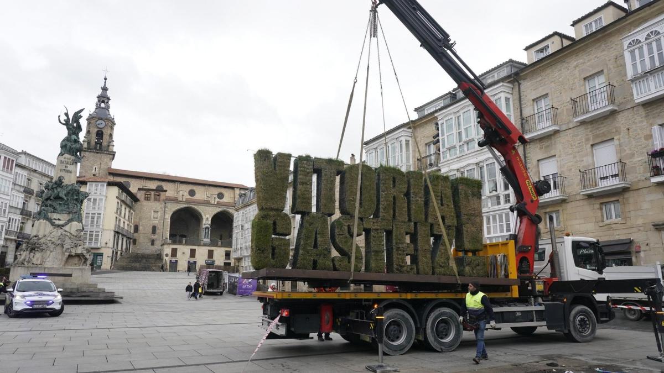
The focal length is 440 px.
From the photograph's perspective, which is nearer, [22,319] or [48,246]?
[22,319]

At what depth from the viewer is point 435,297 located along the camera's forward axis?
10.5 metres

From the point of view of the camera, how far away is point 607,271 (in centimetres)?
1738

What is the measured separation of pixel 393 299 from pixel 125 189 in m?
76.6

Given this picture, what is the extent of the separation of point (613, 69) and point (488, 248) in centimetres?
1549

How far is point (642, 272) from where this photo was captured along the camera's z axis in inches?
632

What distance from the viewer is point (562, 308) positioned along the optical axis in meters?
11.7

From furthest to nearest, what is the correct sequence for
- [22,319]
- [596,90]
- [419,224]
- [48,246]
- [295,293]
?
[48,246] > [596,90] > [22,319] > [419,224] > [295,293]

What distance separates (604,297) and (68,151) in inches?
1269

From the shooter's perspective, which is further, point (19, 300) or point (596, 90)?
point (596, 90)

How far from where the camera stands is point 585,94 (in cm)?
2306

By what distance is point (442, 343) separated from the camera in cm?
1037

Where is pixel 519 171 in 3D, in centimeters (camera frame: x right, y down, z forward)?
(558, -46, 1298)

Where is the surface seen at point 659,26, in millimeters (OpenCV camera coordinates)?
(14765, -7202, 19641)

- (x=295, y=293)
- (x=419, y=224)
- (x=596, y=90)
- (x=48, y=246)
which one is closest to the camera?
(x=295, y=293)

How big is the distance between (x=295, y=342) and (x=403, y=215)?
4.72 metres

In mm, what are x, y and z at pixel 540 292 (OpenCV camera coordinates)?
(5788, 2936, 12117)

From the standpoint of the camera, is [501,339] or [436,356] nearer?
[436,356]

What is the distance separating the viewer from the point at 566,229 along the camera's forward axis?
23.3 meters

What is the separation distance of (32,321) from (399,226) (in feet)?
49.8

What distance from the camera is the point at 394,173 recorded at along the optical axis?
1145 centimetres

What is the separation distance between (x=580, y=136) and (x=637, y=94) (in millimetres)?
3452

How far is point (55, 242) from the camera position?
1069 inches
